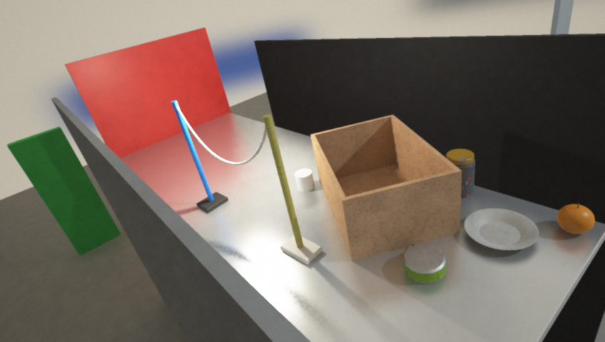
From the lens, the plate at (x=501, y=229) is about 0.792 meters away.
Point (x=521, y=59) sits 0.993 meters from the camera.
The depth of point (x=392, y=167) is 1.121 meters.
Comparing how far the can at (x=424, y=263) and the cylinder at (x=304, y=179) are from the camera, the farther is the cylinder.
Of point (x=449, y=204) and point (x=352, y=163), the one with the larger depth is point (x=352, y=163).
When point (x=393, y=323) and point (x=357, y=188) are compared by distance to the camera, the closer is point (x=393, y=323).
The z-distance from the camera to point (x=467, y=108) is 1.183 meters.
